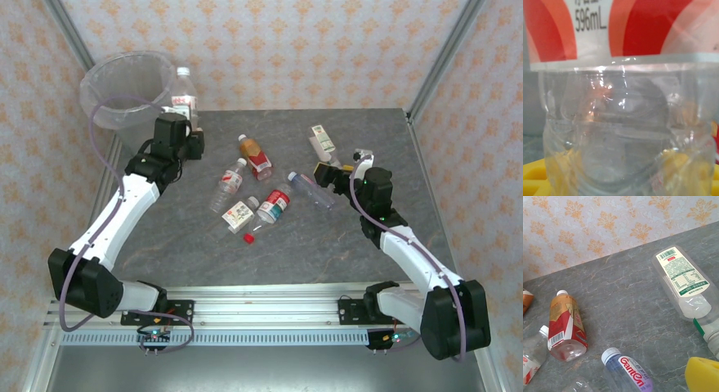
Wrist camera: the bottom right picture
distance left right from fingers to the purple label at <633, 374> in cm?
=> right: 5.0 centimetres
Would you need to slide right to line up with the red label at <565, 325>? (Y/N)
=> N
From the tips of the fingers, how far forward along the approach axis is the red label at <565, 325> in cm?
=> 22.0 centimetres
I'd like to know the vertical offset, gripper frame, from my fingers' line to the purple label at <633, 374>. I need it in cm.
=> down: 12.0 centimetres
How far does the hand need to go straight ahead to be even with the purple label at <633, 374> in cm?
=> 10.0 centimetres
